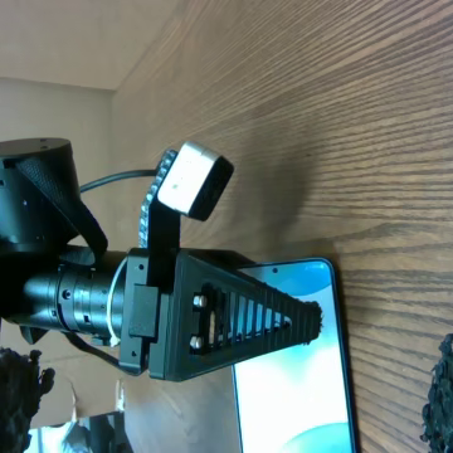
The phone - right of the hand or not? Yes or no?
yes
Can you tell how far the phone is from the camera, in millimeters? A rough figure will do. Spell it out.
three hundred three millimetres
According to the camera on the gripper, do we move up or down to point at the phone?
down
